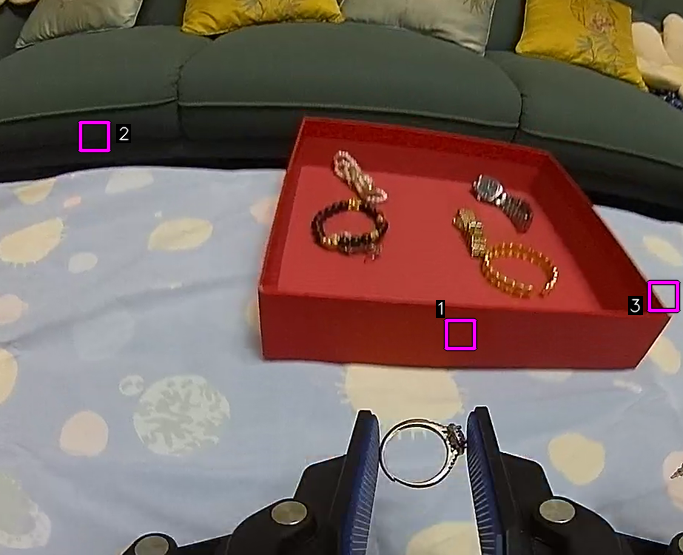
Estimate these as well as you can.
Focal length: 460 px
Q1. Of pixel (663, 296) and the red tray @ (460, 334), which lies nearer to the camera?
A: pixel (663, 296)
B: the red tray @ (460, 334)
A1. B

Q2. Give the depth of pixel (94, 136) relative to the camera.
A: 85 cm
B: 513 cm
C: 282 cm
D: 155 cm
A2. A

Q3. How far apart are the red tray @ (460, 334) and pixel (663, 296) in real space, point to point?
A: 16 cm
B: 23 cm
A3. B

